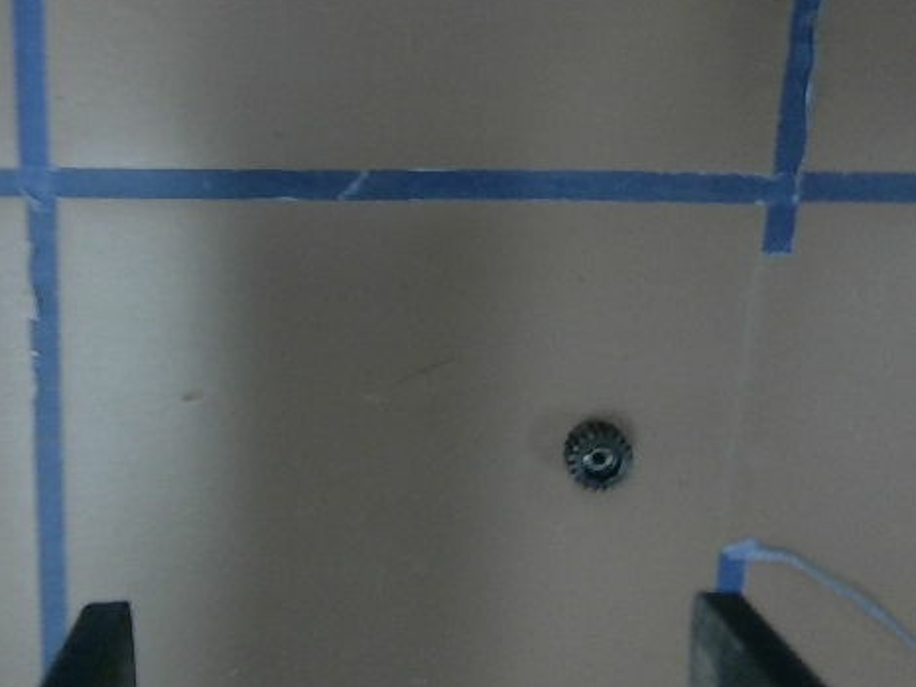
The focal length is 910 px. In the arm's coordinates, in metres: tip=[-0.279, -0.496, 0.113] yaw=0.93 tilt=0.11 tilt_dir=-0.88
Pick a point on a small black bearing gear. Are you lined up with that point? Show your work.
Small black bearing gear: at (597, 453)
Going straight down, the gripper lands at: (385, 393)
Error right in the image ≈ 0.066 m
Error up in the image ≈ -0.020 m
Image right, in the arm's axes = (cos(yaw), sin(yaw)) = (cos(0.93), sin(0.93)) = (0.598, 0.802)
Image up, in the arm's axes = (-sin(yaw), cos(yaw)) = (-0.802, 0.598)
Move = error right × image right + error up × image up = 0.066 × (0.598, 0.802) + (-0.020) × (-0.802, 0.598) = (0.056, 0.041) m
Goal = tip + move = (-0.279, -0.496) + (0.056, 0.041) = (-0.223, -0.455) m
Distance to move = √(0.056² + 0.041²) = 0.069 m
Lined up (within 0.02 m)? 0.069 ≥ 0.02, so no
